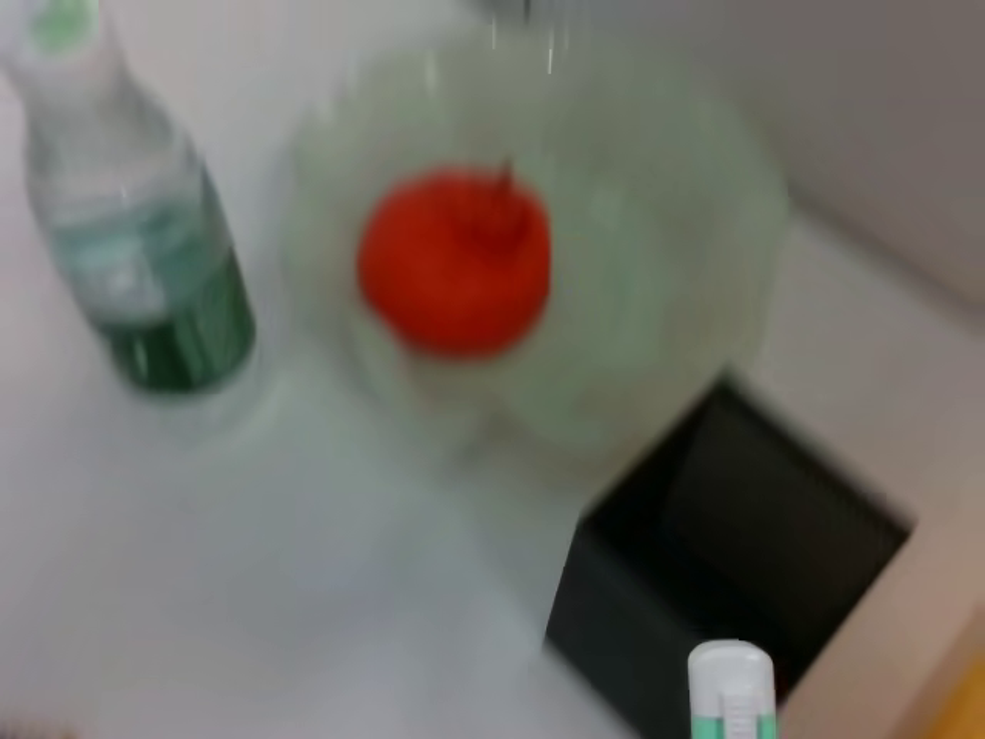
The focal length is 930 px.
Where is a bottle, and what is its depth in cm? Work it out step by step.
Position in the image: (137, 262)
Opposite edges: (37, 221), (201, 159)
Size in the image = √((201 - 37)² + (221 - 159)²) = 175 px
Real size ≈ 5.6 cm
Distance = focal length × real size / size in the image = 930 × 5.6 / 175 = 29.8 cm
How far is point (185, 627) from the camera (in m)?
0.361
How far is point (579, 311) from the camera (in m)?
0.446
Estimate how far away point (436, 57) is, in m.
0.450
